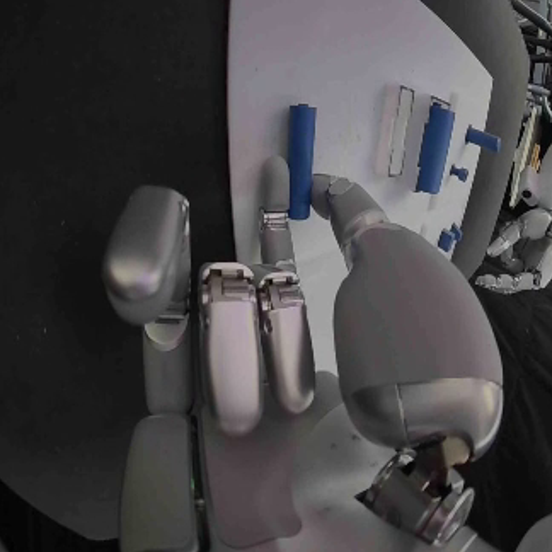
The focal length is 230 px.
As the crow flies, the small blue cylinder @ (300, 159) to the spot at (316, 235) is 5.6 cm.
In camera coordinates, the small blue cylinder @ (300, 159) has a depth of 11.1 cm.
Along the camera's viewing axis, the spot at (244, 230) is 13.1 cm out.
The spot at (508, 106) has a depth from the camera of 26.1 cm.
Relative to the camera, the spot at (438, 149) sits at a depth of 13.8 cm.
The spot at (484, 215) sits 38.9 cm from the camera.
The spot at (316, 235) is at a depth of 15.8 cm.
